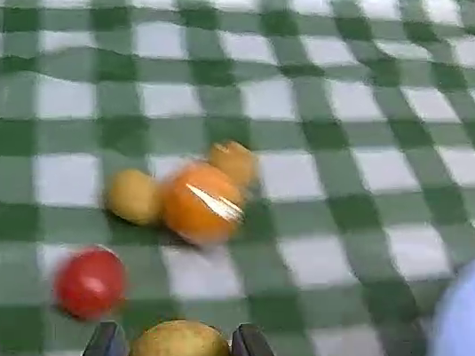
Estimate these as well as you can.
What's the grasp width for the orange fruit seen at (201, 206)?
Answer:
It measures about 4.0 centimetres.
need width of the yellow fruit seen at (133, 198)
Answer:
Approximately 2.7 centimetres.
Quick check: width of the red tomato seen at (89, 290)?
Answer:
It's about 3.3 centimetres across.
